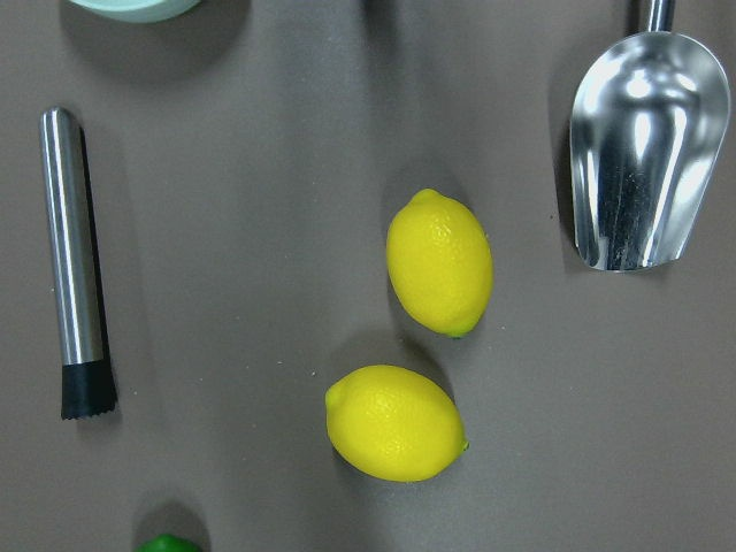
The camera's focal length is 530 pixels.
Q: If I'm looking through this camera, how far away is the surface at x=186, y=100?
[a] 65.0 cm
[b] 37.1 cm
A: b
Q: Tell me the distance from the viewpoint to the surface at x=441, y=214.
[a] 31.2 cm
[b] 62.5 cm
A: a
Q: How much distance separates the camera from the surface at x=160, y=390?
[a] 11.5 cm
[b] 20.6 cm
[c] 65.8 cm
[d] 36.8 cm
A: d
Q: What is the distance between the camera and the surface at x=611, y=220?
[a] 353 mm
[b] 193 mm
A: a
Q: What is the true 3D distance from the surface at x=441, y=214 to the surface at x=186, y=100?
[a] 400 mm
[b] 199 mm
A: b
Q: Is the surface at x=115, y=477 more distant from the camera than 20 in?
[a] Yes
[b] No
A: b
